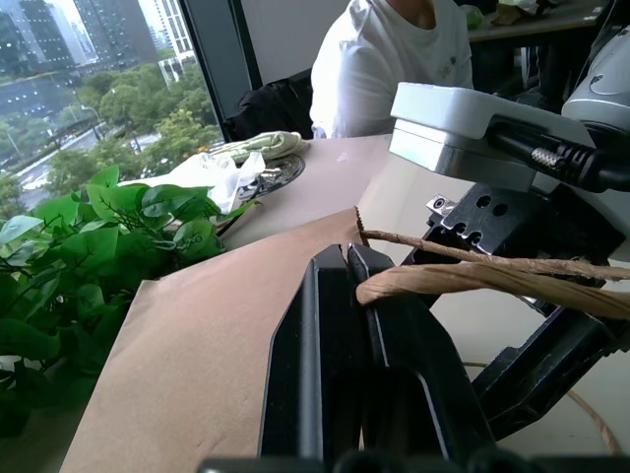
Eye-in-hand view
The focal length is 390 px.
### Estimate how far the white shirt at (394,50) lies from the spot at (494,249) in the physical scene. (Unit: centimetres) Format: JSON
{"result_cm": 78.1}

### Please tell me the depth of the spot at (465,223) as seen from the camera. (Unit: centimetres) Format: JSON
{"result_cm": 14.4}

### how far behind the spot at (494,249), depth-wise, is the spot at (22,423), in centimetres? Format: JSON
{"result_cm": 17.9}

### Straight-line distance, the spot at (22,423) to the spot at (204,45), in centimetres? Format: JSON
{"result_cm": 86.1}

